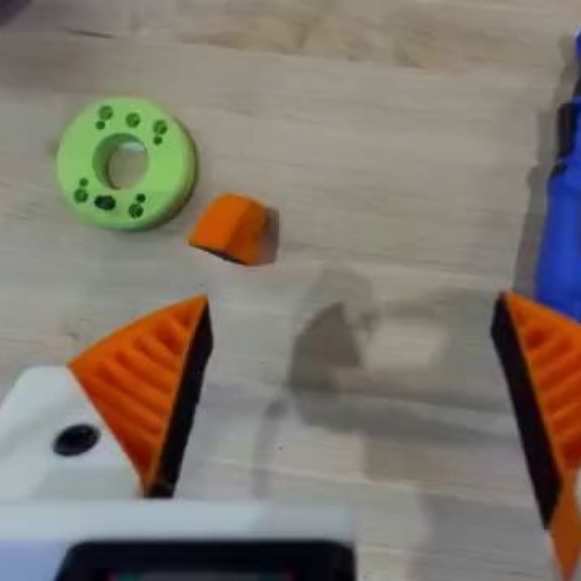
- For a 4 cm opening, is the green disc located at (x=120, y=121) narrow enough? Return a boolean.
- False
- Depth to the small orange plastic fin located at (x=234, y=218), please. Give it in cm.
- About 33.2 cm
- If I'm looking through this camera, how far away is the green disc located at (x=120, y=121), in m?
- About 0.391 m
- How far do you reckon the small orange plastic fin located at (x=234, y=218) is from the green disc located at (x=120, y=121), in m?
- About 0.126 m
